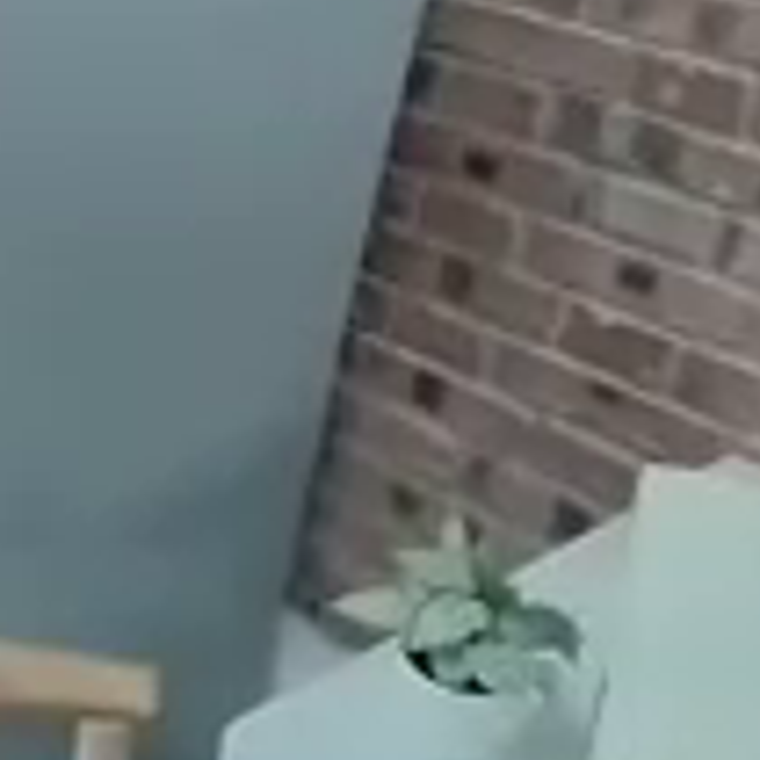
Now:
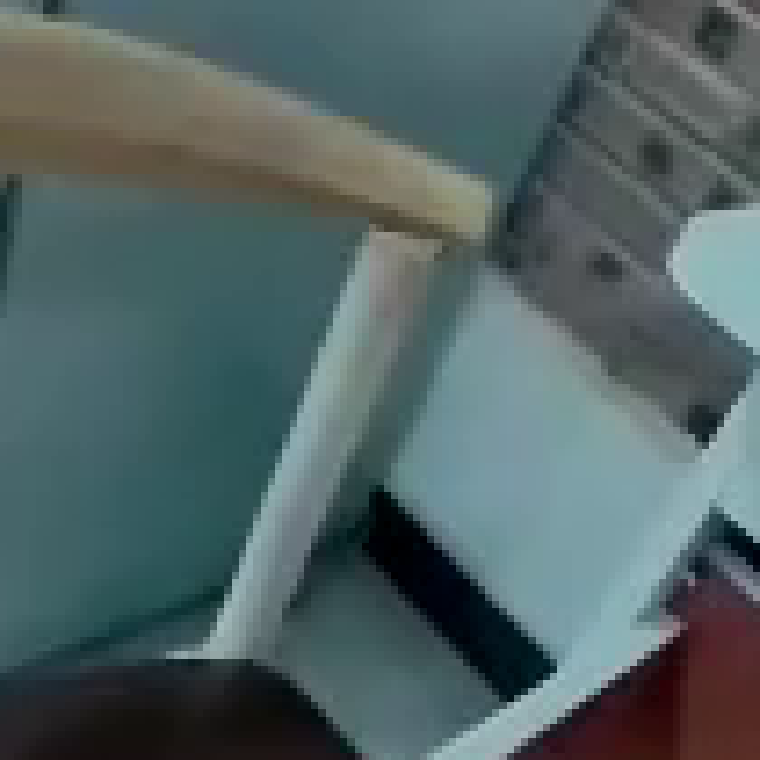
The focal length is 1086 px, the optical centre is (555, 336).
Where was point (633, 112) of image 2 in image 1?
[378, 466]
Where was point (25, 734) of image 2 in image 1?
out of view
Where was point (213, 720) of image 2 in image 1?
out of view
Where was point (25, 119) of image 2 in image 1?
out of view
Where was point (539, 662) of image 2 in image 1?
out of view
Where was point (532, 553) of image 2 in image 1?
out of view
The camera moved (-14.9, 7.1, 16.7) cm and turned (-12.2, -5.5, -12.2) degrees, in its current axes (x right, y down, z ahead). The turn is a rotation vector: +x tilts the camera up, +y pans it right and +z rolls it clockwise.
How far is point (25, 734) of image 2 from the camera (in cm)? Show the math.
Match in image 1: out of view, so can't triangulate
Depth ≈ 41.5 cm
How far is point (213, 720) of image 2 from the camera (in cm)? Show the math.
Match in image 1: out of view, so can't triangulate
Depth ≈ 46.5 cm
